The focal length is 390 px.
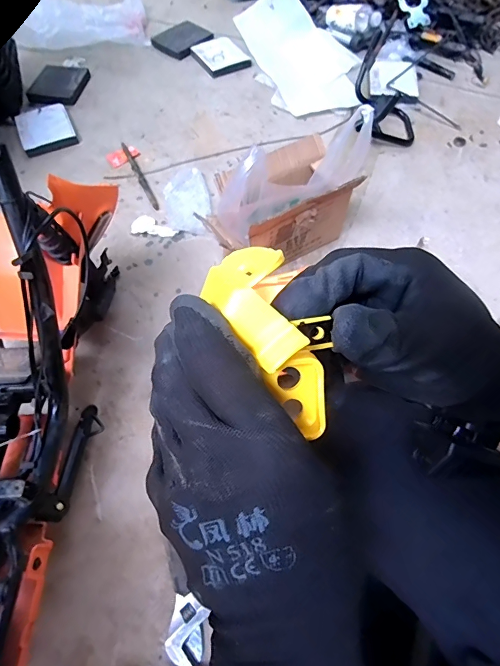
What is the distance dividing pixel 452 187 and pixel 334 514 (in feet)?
3.965

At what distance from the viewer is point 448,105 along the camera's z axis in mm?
1294

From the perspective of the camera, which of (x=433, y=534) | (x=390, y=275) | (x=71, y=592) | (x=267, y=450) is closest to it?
(x=267, y=450)

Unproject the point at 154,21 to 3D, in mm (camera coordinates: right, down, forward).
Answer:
(-399, -1297, 1601)

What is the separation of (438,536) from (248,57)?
63.51 inches

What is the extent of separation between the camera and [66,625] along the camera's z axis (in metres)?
0.611

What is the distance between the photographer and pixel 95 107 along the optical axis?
1.294 meters

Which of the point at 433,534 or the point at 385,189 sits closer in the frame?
the point at 433,534

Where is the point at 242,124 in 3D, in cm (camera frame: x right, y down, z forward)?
(-2.4, -67.6, 124.8)

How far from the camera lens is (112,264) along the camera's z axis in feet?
3.150

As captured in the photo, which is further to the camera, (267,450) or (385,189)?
(385,189)

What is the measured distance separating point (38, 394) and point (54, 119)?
1.000m

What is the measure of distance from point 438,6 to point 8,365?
1.906 m

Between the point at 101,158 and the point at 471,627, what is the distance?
130.8 cm

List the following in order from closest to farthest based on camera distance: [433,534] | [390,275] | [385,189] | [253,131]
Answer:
[390,275] < [433,534] < [385,189] < [253,131]

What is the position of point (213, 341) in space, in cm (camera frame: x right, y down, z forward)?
(-1.4, 0.4, 15.1)

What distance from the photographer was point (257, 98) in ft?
4.307

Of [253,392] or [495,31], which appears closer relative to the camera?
[253,392]

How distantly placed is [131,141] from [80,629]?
1226 mm

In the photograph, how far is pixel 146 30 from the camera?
1550 millimetres

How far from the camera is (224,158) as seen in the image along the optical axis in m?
1.158

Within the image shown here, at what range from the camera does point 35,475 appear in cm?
58.0

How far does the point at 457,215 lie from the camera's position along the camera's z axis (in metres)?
1.039
